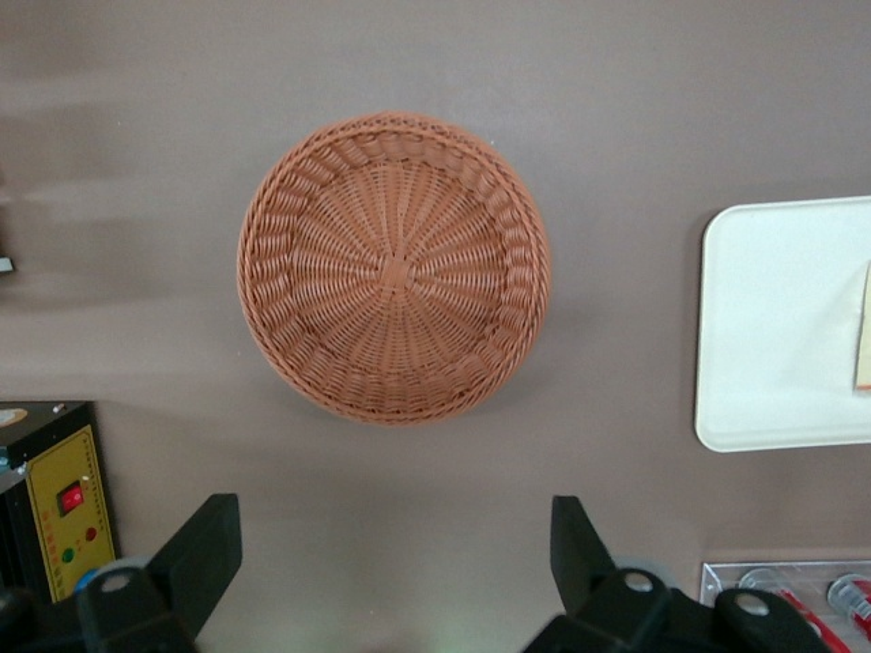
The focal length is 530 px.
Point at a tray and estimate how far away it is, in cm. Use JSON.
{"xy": [776, 328], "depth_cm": 55.5}
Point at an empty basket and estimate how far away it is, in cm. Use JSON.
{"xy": [395, 267], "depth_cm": 53.2}
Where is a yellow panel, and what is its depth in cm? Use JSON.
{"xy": [61, 504], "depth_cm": 52.6}
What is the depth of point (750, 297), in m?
0.547
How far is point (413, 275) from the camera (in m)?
0.534
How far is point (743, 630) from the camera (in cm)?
8.9
